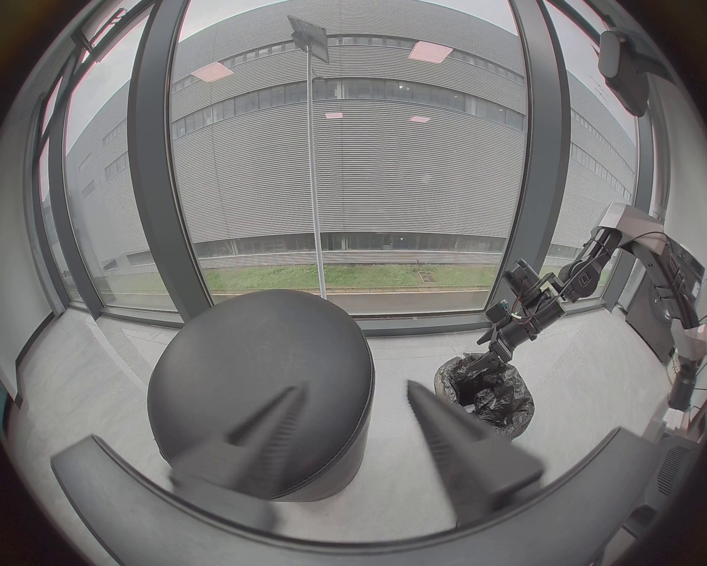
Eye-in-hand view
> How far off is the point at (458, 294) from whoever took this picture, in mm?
It's about 835 mm away.
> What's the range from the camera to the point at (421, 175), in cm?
Maybe 58.1 cm.
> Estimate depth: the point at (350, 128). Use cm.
Close to 50.2 cm.
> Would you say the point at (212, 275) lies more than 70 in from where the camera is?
nope
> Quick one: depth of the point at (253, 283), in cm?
77.0 cm, roughly.
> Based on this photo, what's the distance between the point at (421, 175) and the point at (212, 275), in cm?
I'd say 94.9 cm.
